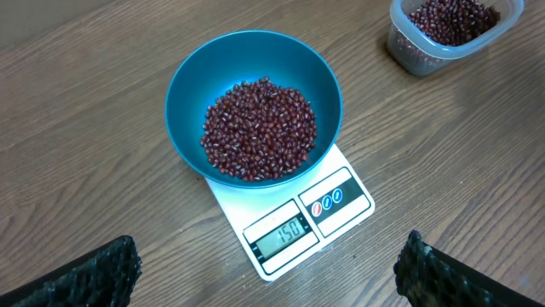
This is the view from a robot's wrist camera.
1. Distance the end effector must still advance to come level with the scale at pixel (x=341, y=200)?
19.2 cm
2. If I'm the end effector, what's the offset to the bowl at pixel (x=184, y=94) from my fingertips?
9.3 cm to the left, 0.1 cm up, 21.6 cm forward
3. Would you say the scale at pixel (x=341, y=200) is left or right of the gripper?
right
4. From this vantage point, how far off is the display at pixel (x=281, y=232)?
30.6 cm
